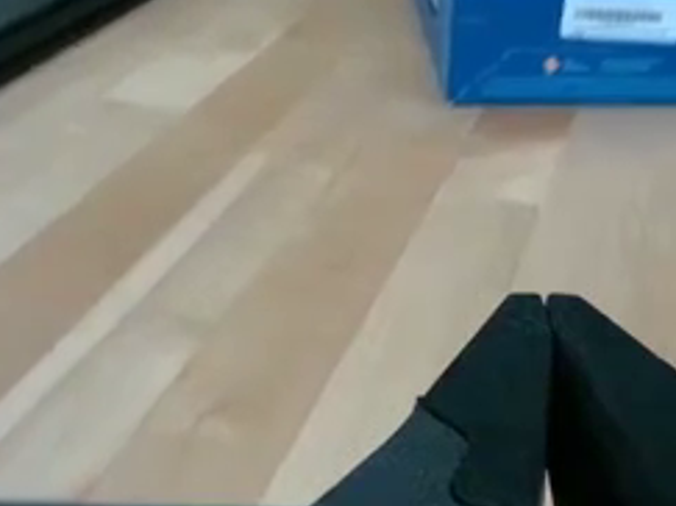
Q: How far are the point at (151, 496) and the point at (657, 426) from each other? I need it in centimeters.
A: 22.9 cm
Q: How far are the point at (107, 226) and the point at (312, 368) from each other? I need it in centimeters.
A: 12.3 cm
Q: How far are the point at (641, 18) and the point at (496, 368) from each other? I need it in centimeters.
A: 42.1 cm
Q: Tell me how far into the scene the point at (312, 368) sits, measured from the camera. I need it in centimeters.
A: 32.0 cm
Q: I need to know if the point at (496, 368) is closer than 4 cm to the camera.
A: no
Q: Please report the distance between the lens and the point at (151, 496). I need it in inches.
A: 10.9 in
